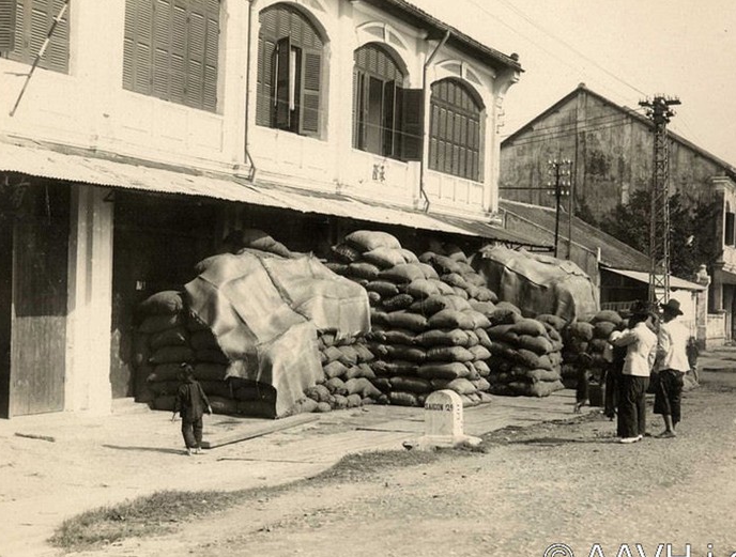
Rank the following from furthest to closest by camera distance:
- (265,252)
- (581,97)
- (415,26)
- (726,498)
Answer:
(581,97), (415,26), (265,252), (726,498)

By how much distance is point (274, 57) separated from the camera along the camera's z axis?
16.8 meters

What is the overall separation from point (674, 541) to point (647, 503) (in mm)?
1225

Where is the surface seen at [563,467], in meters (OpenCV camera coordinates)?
(1.85, 1.80, 9.25)

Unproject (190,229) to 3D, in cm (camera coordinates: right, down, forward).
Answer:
(-267, -74, 1467)

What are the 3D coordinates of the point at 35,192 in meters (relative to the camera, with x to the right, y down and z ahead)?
(-4.03, -1.04, 11.78)

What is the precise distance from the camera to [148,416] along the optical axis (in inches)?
493

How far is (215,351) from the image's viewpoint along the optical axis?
486 inches

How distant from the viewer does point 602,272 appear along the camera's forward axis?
31478 mm

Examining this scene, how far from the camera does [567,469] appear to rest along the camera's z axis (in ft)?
29.9

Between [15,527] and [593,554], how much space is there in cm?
391

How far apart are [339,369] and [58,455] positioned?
4953mm

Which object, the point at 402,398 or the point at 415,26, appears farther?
the point at 415,26

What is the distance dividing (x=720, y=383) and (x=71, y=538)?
17701 millimetres

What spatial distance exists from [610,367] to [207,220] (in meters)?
6.43

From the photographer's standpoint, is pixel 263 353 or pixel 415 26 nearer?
pixel 263 353

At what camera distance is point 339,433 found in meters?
11.7

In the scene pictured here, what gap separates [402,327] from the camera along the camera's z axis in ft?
49.1

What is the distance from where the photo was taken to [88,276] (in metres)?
12.5

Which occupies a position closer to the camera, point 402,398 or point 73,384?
point 73,384

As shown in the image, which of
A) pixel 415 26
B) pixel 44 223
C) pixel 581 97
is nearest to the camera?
pixel 44 223

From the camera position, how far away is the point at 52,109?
12.0 meters

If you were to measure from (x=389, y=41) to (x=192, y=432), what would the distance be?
12.4 meters
